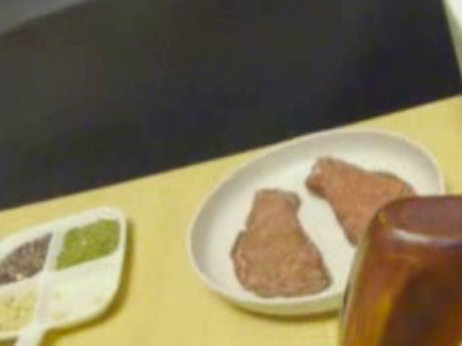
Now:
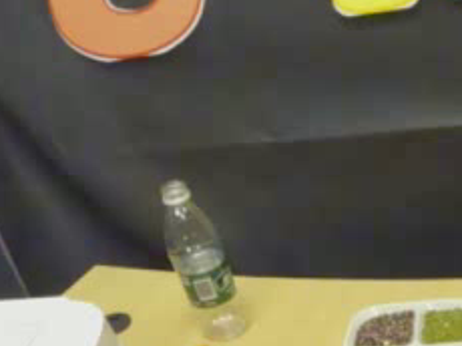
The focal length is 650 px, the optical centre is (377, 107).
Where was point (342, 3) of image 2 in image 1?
out of view
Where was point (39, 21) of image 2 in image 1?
out of view
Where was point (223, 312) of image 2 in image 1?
out of view
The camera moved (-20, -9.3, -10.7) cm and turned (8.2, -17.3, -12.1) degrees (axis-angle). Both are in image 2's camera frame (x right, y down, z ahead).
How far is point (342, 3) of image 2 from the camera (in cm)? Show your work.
Same point in image 1: out of view, so can't triangulate
Estimated depth ≈ 80.4 cm
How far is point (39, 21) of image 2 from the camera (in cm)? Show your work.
Same point in image 1: out of view, so can't triangulate
Estimated depth ≈ 85.5 cm
